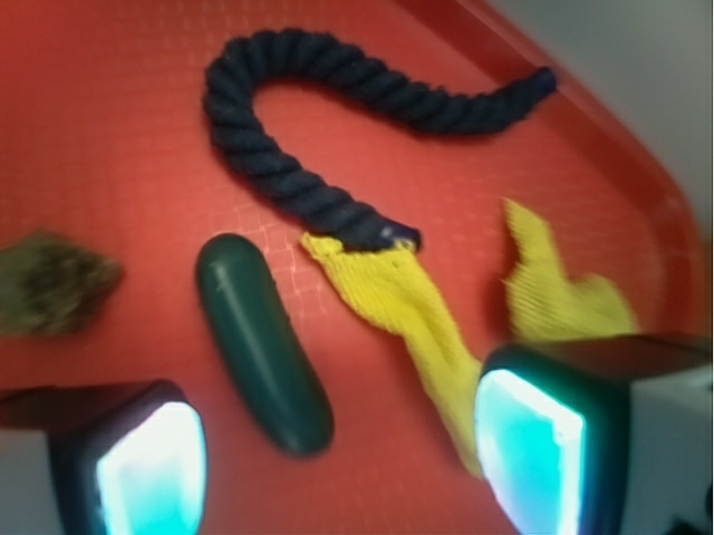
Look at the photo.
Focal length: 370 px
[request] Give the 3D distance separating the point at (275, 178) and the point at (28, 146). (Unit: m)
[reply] 0.087 meters
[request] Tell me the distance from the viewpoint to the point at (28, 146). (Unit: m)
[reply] 0.117 meters
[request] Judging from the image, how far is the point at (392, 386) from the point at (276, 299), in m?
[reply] 0.056 meters
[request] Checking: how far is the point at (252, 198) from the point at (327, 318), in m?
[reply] 0.051 meters
